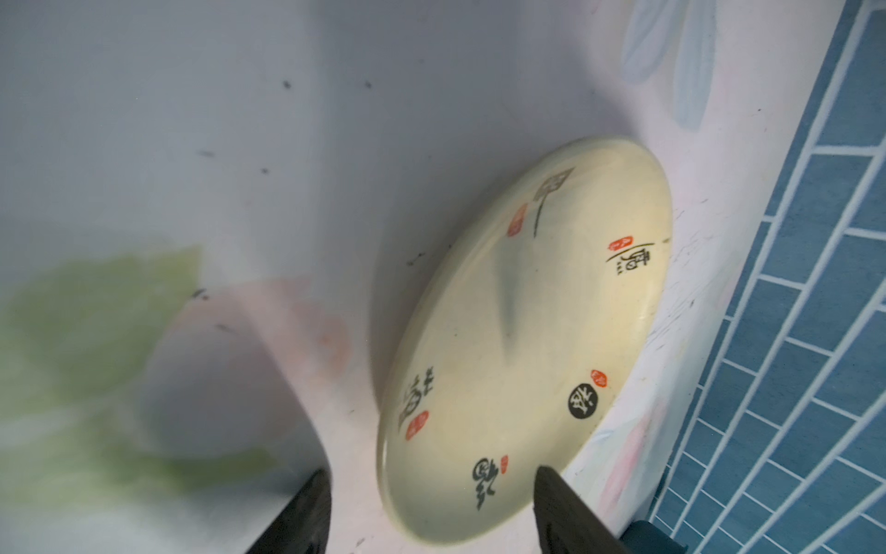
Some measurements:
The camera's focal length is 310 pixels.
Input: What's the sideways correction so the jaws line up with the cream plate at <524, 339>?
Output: From here, 37 mm right.
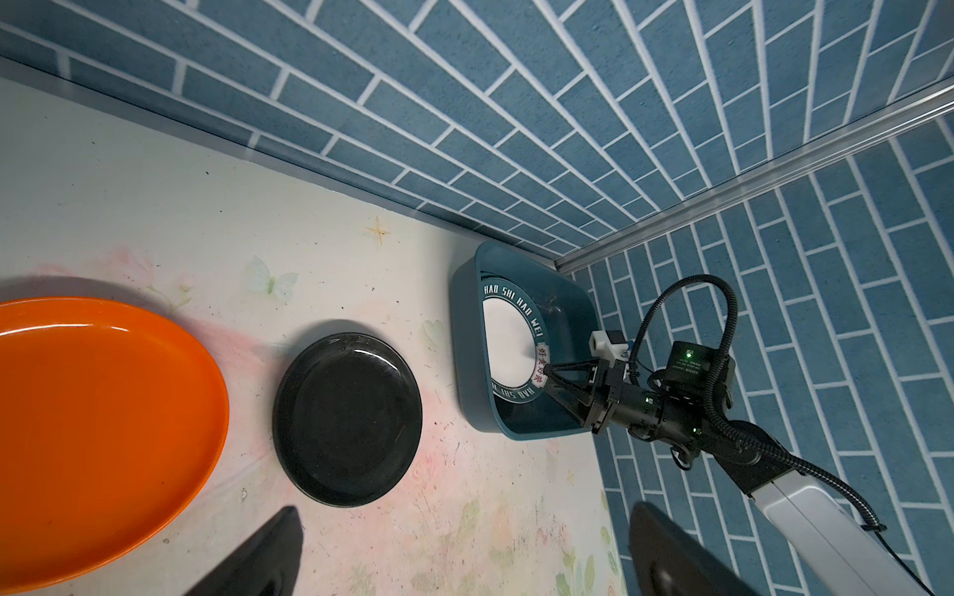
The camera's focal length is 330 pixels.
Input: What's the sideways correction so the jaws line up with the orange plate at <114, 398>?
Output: From here, 232 mm left.
